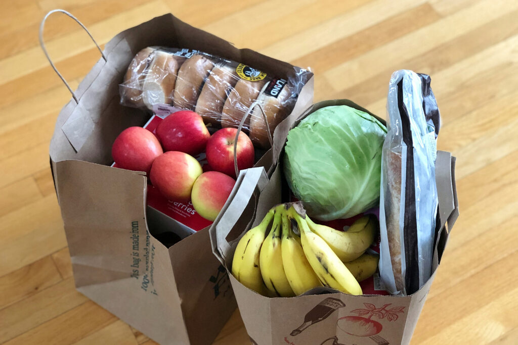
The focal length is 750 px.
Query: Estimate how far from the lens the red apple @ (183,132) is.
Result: 119.3 cm
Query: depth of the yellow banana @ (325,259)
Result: 95.3 cm
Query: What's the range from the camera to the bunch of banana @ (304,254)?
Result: 99.1 cm
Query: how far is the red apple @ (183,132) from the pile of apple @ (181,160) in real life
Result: 6.2 cm
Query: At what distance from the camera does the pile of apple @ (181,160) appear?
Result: 115.1 cm
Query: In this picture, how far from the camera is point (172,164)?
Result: 114.1 cm
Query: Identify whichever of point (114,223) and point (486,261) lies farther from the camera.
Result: point (486,261)
